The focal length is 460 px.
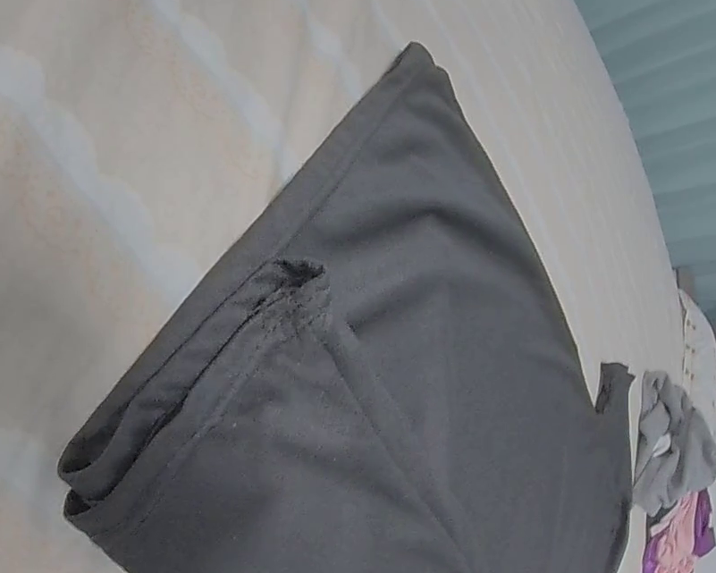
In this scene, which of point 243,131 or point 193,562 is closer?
point 193,562

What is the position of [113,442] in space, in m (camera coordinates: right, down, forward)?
(-0.068, 0.044, 0.114)

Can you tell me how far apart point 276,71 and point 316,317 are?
110mm

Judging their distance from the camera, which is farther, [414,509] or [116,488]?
[414,509]

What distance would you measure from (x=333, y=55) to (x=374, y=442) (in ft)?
0.616

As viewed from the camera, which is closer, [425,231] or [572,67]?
[425,231]

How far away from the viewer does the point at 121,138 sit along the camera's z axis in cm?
13.6

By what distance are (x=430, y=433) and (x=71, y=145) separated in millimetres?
199

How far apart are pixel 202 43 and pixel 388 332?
0.473 feet

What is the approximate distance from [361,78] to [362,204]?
8.0 cm

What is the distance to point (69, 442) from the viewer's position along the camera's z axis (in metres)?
0.105

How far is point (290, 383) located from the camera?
0.163 metres

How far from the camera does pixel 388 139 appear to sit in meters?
0.248

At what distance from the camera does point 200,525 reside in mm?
127

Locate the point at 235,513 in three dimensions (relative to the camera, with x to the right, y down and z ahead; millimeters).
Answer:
(-37, 74, 137)

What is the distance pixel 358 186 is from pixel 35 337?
0.155 m

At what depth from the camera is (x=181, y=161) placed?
153 mm

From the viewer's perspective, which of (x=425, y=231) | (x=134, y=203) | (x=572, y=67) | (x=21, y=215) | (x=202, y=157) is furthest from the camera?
(x=572, y=67)

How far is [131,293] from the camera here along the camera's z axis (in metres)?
0.129

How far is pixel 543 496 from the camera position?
1.092 feet

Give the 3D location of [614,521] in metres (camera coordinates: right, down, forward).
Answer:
(0.328, 0.262, 0.513)

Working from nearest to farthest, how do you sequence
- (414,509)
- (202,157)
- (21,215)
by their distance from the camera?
(21,215), (202,157), (414,509)

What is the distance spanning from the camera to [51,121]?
0.117 meters
